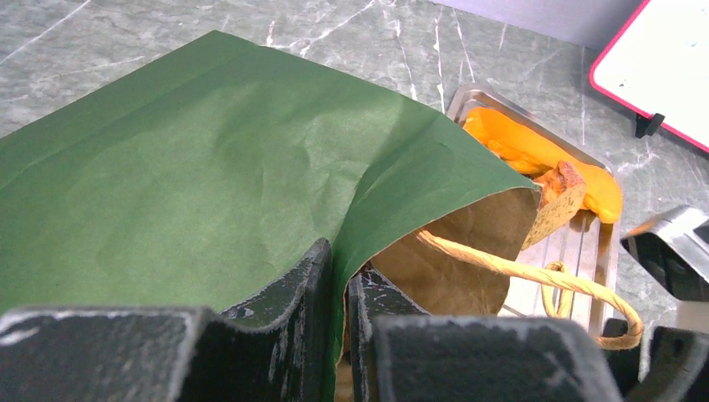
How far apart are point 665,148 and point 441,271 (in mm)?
595

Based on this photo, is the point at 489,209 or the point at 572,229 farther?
the point at 572,229

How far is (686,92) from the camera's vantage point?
1.614 feet

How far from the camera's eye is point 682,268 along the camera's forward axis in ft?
0.554

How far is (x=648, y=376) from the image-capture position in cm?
13.8

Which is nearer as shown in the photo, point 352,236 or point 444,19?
point 352,236

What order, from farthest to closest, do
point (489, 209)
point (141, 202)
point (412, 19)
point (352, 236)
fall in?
point (412, 19) → point (141, 202) → point (489, 209) → point (352, 236)

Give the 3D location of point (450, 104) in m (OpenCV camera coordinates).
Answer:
(0.124, -0.126, 0.460)

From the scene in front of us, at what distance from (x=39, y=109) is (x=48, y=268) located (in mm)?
195

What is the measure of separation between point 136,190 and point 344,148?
0.140m

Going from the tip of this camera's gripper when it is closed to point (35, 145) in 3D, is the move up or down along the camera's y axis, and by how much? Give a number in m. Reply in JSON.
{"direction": "up", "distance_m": 0.058}

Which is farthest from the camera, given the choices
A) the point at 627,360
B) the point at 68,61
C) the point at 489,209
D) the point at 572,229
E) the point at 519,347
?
the point at 572,229

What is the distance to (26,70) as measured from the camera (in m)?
0.332

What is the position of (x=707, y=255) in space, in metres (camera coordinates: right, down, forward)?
(0.156, 0.023, 0.157)

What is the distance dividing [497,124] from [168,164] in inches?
13.84

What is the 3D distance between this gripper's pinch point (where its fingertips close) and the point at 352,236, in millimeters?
23

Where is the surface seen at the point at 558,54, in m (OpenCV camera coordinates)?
(0.323, -0.234, 0.565)

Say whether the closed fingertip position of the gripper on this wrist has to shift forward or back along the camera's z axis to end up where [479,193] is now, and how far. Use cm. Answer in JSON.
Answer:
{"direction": "back", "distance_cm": 2.4}

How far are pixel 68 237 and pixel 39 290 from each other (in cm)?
3.3

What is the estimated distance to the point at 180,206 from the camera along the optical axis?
222 millimetres

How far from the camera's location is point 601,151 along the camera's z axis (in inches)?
19.88

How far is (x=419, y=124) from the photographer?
0.183 metres

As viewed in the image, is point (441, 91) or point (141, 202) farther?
point (441, 91)

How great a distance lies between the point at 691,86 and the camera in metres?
0.488

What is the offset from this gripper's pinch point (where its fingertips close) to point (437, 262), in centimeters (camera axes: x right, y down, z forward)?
(4.5, 1.0, 1.6)

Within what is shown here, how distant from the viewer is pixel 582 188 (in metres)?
0.379

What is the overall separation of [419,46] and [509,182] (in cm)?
40.9
